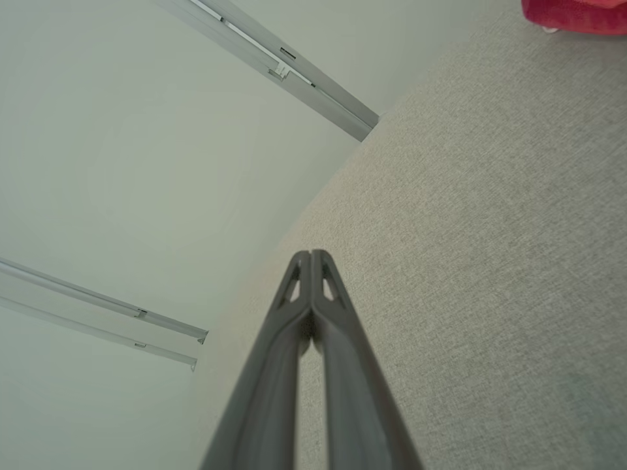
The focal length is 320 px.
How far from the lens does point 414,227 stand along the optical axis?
26.6cm

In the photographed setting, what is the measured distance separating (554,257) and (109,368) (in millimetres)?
1298

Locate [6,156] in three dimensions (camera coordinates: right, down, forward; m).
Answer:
(-0.812, -0.207, 0.792)

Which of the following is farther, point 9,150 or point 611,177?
point 9,150

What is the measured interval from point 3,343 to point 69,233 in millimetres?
401

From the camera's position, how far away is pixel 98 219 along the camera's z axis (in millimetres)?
924

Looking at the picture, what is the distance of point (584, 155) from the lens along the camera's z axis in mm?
178

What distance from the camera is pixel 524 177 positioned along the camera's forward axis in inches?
7.99

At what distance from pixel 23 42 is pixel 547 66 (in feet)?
3.01

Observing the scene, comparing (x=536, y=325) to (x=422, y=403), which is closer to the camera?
(x=536, y=325)

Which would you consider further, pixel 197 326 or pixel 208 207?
pixel 197 326

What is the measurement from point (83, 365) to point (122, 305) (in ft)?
0.76

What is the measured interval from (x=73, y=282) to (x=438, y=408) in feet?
4.31

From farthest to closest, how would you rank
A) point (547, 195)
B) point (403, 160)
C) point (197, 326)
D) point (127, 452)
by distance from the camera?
point (197, 326)
point (127, 452)
point (403, 160)
point (547, 195)

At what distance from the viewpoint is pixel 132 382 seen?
1.08 m

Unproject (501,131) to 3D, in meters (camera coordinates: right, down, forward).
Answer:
(0.136, -0.075, 0.236)

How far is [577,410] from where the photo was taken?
0.450 ft

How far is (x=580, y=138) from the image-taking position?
183mm

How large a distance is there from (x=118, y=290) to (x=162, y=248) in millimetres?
310

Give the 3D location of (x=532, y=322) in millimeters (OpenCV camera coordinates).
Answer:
(110, 44, 165)

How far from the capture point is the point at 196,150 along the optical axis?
78.5 centimetres

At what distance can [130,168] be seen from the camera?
2.687ft

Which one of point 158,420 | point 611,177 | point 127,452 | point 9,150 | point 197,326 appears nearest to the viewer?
point 611,177
